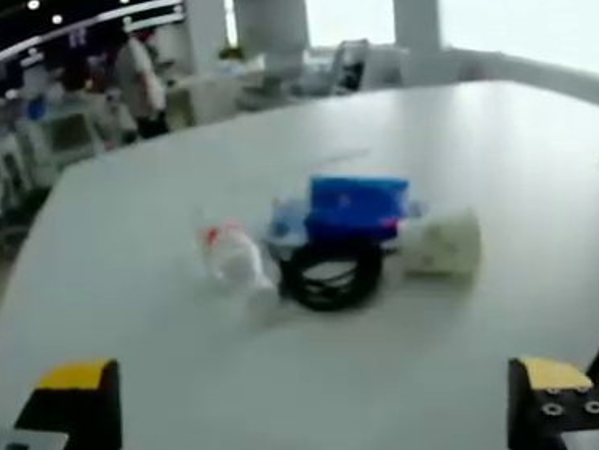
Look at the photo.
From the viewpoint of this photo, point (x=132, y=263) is 16.6 inches away.
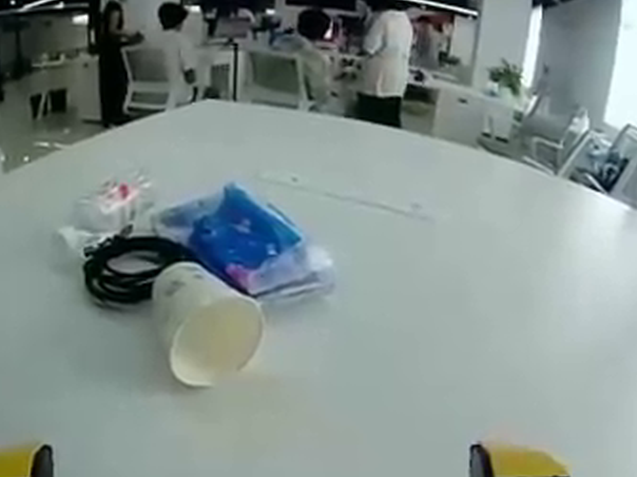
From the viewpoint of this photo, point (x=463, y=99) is 111.6 inches away.
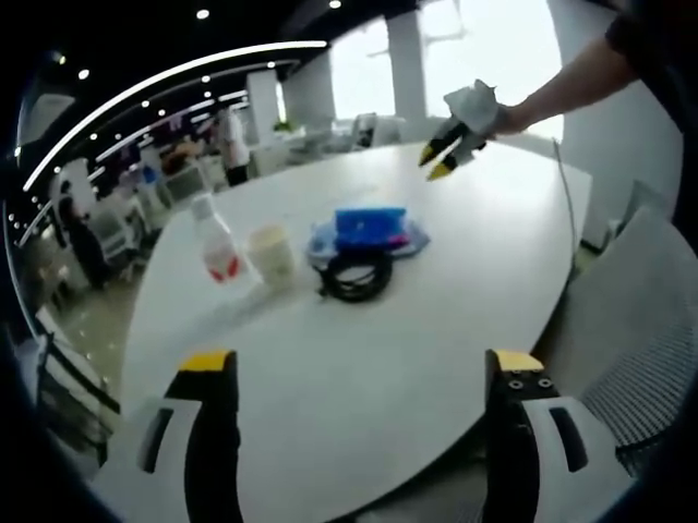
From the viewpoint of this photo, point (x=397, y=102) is 107.4 inches away.
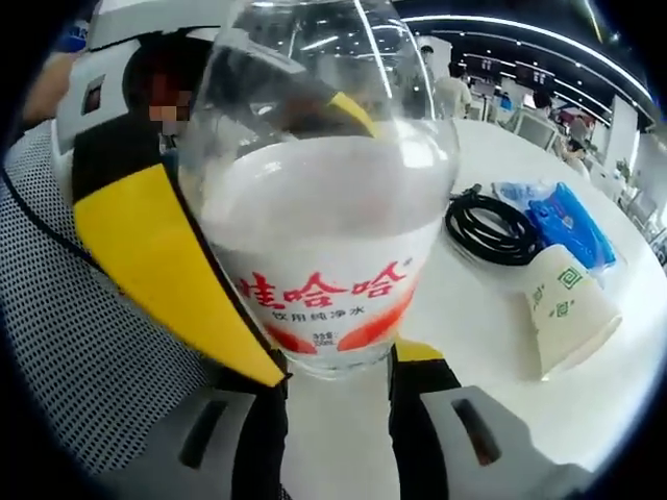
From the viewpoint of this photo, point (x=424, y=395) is 2.1 inches away.
